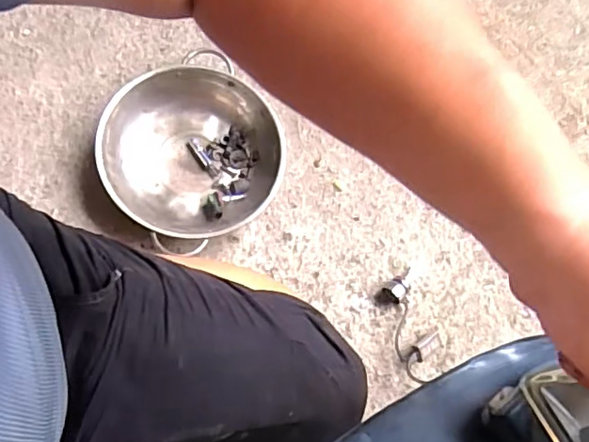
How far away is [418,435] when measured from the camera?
0.40 meters

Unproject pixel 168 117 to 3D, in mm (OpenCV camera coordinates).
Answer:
(-194, -160, 873)

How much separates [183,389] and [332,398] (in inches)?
6.29

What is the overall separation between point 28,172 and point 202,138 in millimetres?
259

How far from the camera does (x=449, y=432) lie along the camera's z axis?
15.91 inches

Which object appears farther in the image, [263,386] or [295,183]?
[295,183]

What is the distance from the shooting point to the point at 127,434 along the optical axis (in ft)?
1.55

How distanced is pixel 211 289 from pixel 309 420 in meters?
0.16

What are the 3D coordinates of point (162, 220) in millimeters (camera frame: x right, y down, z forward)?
(-188, -1, 805)

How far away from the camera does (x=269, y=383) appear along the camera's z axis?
51.4 cm

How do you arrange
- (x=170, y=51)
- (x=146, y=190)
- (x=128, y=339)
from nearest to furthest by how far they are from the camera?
1. (x=128, y=339)
2. (x=146, y=190)
3. (x=170, y=51)

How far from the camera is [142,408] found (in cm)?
47.5

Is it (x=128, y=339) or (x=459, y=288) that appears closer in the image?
(x=128, y=339)

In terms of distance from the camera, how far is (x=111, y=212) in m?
0.79

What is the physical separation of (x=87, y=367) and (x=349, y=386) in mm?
274

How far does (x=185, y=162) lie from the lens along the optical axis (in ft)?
2.87

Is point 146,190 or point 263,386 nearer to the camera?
point 263,386

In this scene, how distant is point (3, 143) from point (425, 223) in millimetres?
654

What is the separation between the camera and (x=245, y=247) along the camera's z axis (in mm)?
856

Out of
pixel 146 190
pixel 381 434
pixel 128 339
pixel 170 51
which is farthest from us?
pixel 170 51

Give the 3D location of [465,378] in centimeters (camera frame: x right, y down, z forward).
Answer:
(12.8, 11.8, 42.3)

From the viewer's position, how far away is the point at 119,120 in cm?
82.8

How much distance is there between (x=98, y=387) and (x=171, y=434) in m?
0.08
